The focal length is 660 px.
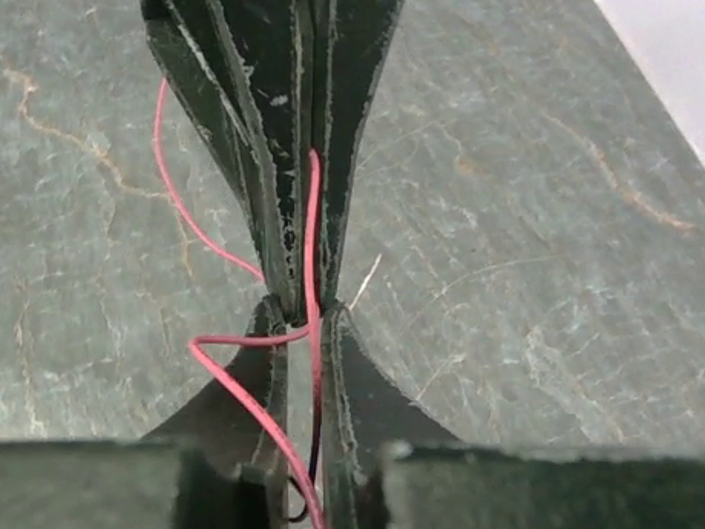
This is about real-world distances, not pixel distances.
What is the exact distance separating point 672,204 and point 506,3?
0.994ft

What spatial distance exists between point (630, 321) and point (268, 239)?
1.608 ft

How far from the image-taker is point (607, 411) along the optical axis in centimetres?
50.8

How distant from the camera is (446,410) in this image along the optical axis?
18.83 inches

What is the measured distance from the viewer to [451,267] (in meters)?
0.546

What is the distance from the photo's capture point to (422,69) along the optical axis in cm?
67.4

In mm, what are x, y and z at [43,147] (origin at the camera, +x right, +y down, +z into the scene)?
(-251, -95, 520)

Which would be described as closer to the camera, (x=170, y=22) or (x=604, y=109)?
(x=170, y=22)

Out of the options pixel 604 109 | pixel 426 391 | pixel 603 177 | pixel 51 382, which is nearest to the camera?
pixel 51 382

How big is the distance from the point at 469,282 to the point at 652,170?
25.9 centimetres

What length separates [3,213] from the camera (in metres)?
0.479

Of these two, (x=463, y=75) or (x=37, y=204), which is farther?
(x=463, y=75)

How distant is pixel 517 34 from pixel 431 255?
0.337m

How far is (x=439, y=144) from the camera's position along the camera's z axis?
24.42 inches

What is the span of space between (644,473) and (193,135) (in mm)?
561

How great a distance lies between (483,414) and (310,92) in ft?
1.327

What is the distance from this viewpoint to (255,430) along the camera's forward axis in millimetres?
81

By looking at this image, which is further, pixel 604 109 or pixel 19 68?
pixel 604 109

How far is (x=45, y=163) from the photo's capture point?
1.679ft

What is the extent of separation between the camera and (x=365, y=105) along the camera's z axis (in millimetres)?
119

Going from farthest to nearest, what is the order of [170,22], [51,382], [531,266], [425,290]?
[531,266] > [425,290] > [51,382] > [170,22]

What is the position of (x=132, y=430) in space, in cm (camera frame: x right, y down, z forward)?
(-14.1, 10.6, 42.0)

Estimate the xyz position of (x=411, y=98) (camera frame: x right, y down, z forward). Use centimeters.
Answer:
(5.7, -16.2, 64.5)
